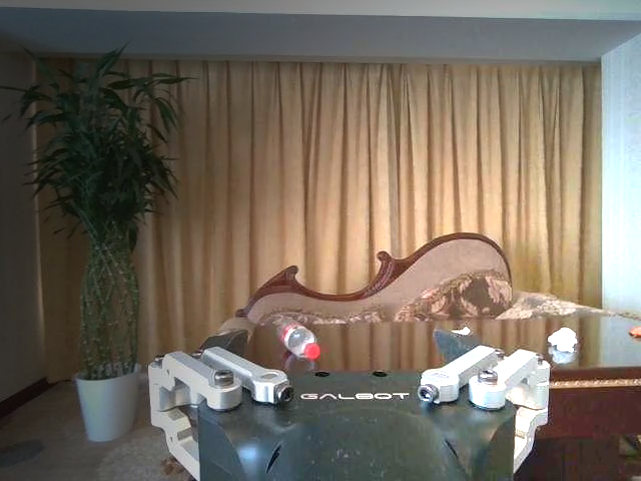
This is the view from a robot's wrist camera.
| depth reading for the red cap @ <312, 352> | 0.9 meters. |
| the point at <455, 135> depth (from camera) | 3.0 meters. |
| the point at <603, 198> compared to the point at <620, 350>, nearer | The point at <620, 350>. |
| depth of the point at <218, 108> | 2.9 meters. |
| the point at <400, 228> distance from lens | 3.0 meters. |
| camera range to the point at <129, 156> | 2.1 meters. |
